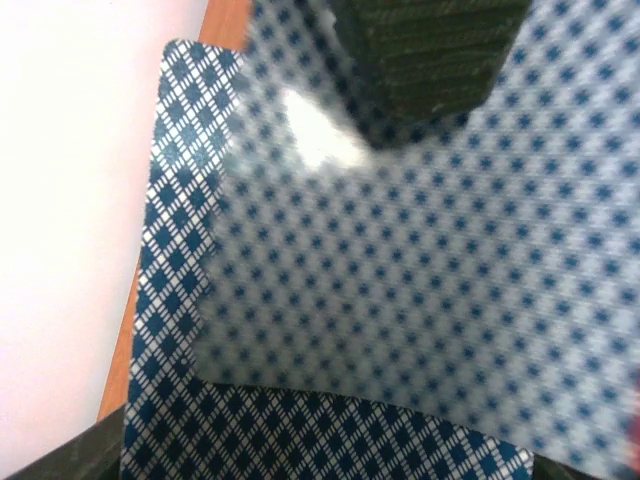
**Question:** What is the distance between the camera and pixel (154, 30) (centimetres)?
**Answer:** 50.6 centimeters

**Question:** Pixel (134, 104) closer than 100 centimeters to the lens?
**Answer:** Yes

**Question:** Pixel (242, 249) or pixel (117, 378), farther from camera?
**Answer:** Pixel (117, 378)

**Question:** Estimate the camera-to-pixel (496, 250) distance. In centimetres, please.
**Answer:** 5.6 centimeters

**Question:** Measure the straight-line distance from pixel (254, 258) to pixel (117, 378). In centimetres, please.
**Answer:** 54.3 centimeters

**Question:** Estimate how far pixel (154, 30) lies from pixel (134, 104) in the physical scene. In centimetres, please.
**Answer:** 10.1 centimeters

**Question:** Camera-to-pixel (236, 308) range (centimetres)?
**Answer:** 6.0 centimeters

